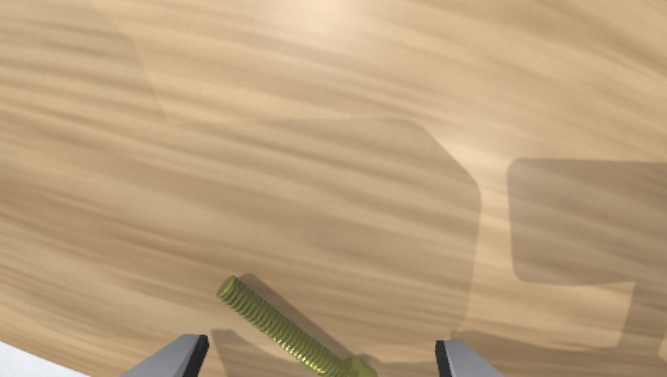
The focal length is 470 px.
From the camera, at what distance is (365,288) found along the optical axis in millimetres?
130

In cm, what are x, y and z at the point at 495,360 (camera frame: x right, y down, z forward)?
(5.3, 5.6, 14.0)

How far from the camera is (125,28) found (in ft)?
0.34

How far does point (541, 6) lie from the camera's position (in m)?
0.10

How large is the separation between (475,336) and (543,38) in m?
0.09

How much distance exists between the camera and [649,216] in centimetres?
12.1

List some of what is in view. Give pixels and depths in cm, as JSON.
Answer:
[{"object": "bolt", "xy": [342, 376], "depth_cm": 12.9}]

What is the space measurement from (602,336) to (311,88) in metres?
0.13

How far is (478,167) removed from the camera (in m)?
0.12

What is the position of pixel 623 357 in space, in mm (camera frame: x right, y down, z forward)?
(106, 62, 141)

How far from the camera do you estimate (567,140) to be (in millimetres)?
113

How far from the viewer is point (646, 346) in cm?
14.0

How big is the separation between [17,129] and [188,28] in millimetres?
61

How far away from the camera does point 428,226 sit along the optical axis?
12.3 cm
